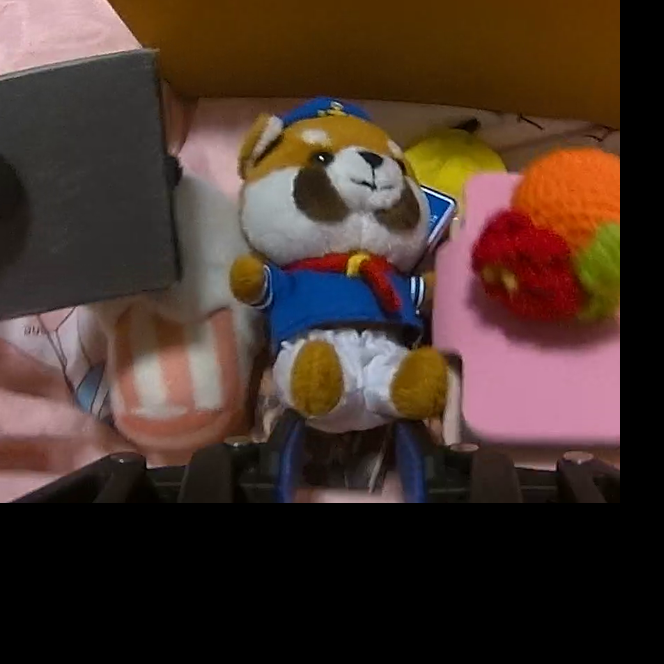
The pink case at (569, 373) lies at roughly 0.139 meters from the camera.
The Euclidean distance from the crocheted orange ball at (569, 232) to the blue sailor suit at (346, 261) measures 0.065 meters.
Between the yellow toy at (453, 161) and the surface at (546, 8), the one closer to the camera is the surface at (546, 8).
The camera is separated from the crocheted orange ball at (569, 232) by 0.125 meters.
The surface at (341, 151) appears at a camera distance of 0.165 meters.
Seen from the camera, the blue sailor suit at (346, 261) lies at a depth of 0.155 meters.
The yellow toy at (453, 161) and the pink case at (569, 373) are 0.124 meters apart.
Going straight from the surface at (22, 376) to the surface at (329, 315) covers 0.169 meters.
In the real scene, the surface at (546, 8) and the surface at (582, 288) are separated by 0.127 meters, point to point.
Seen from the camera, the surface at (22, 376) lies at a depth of 0.222 meters.
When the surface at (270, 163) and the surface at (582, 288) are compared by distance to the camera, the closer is the surface at (582, 288).
